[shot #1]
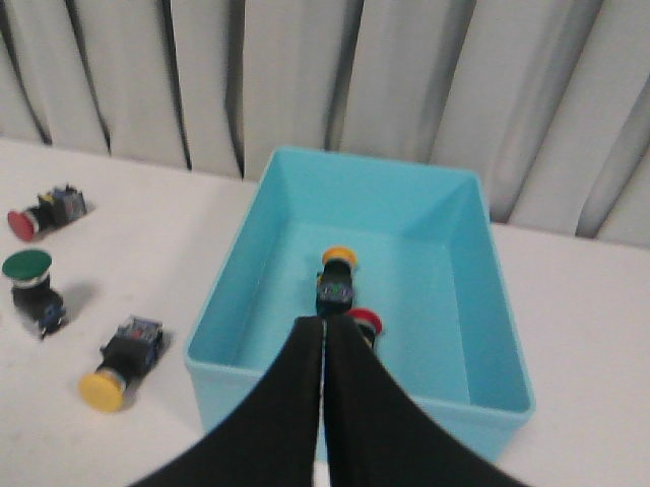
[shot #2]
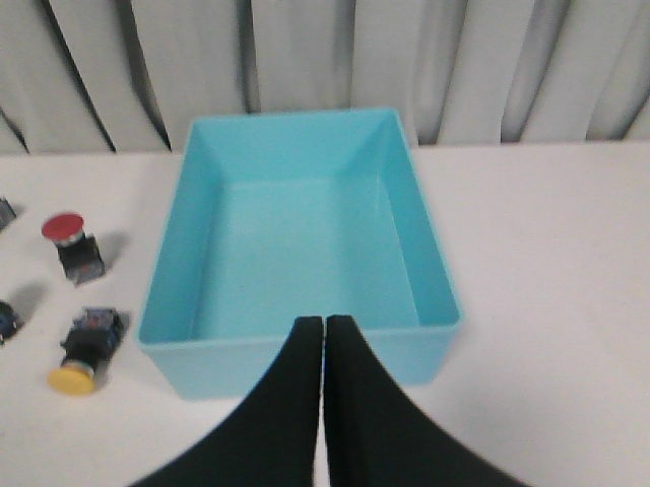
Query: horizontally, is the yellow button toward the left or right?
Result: Left.
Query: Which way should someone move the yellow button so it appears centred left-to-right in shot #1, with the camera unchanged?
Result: Right.
